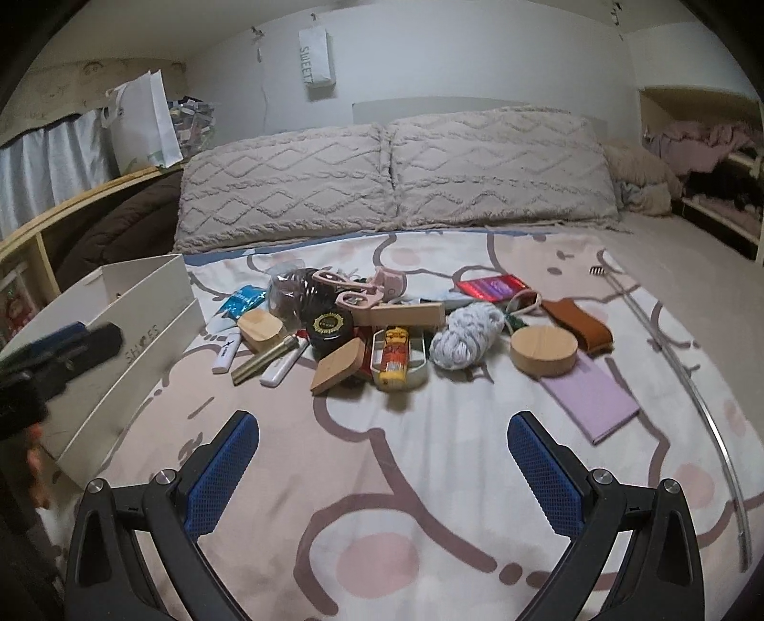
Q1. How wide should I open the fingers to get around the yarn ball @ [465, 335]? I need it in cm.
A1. Approximately 4.5 cm.

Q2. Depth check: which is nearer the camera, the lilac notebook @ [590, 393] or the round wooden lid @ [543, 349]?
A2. That's the lilac notebook.

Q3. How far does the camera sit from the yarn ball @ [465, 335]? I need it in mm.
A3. The yarn ball @ [465, 335] sits about 244 mm away.

